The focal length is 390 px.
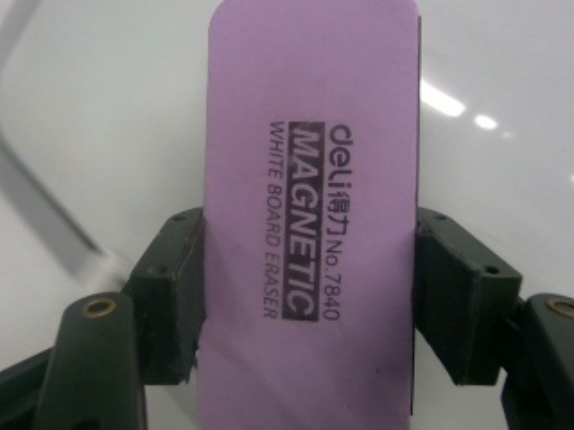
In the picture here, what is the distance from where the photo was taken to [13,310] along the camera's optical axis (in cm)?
14.9

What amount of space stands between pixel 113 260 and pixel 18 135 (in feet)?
0.256

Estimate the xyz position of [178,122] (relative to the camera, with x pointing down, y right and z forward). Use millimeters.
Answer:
(-33, -39, 138)

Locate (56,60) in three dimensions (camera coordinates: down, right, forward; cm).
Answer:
(-6.6, -9.7, 15.9)

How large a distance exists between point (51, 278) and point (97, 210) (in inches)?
1.66

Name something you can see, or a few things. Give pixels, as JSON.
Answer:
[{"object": "purple eraser", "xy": [309, 215]}]

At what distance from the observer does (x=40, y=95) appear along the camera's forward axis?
16.1cm

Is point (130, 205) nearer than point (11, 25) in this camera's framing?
Yes

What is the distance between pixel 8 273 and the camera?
0.157 m

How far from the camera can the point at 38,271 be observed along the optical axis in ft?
0.529

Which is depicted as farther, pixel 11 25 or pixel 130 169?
pixel 11 25

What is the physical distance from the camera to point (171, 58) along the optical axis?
0.141m

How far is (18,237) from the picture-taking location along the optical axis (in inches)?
6.64

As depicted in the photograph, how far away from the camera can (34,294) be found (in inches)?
6.10

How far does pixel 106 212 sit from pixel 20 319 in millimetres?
55

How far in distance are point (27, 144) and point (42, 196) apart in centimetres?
3.3

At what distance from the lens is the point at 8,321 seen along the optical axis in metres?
0.146
